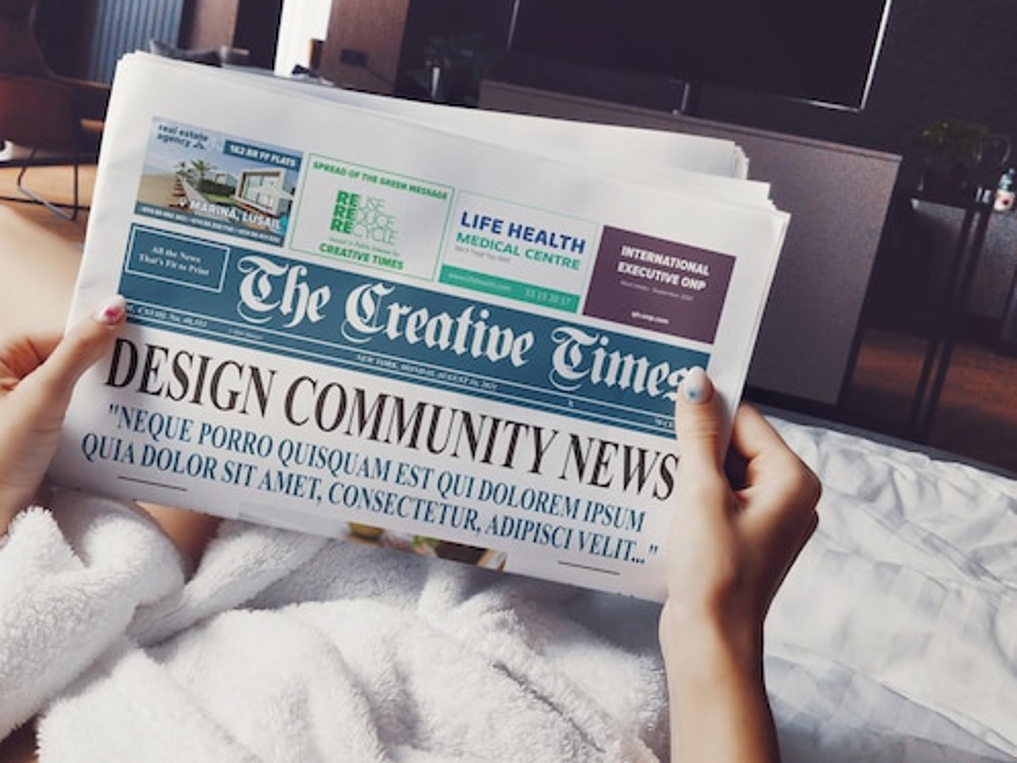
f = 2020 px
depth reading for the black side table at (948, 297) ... 11.5 feet.
